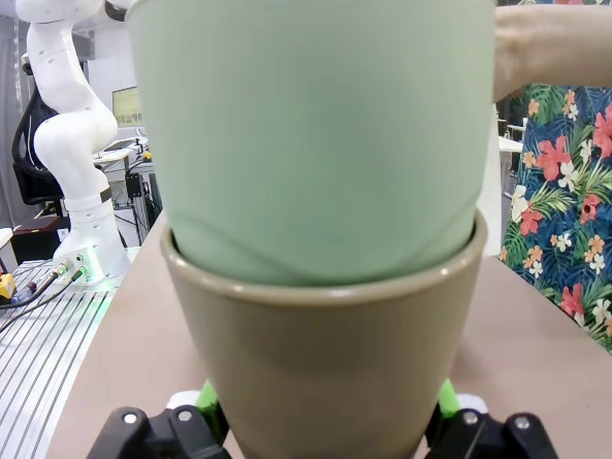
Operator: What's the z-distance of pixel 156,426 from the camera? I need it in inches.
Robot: It's about 3.4 in away.
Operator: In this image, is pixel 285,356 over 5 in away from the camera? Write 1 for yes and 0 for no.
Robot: 0
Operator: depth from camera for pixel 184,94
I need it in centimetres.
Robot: The camera is 5.6 cm from pixel 184,94.
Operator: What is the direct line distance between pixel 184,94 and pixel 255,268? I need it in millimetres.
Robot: About 33 mm apart.
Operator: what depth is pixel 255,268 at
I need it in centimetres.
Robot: About 6.5 cm.
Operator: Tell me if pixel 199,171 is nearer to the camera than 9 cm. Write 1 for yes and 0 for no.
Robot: 1
